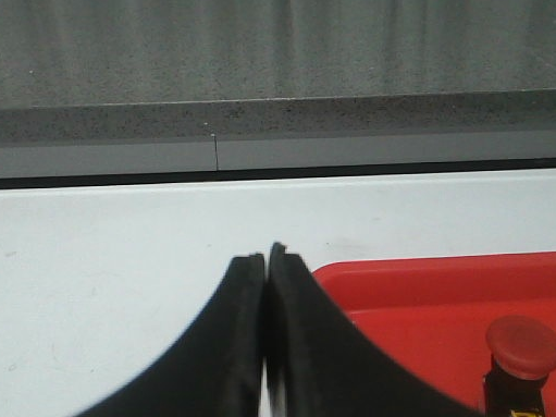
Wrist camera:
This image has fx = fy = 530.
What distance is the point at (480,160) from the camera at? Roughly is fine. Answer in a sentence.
From the lens, the point at (480,160) is about 602 mm away.
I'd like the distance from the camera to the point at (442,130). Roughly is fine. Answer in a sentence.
The distance from the camera to the point at (442,130) is 576 mm.
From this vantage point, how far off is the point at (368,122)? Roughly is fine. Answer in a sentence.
From the lens, the point at (368,122) is about 559 mm away.
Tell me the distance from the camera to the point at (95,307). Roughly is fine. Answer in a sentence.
In this image, the depth of the point at (95,307) is roughly 434 mm.
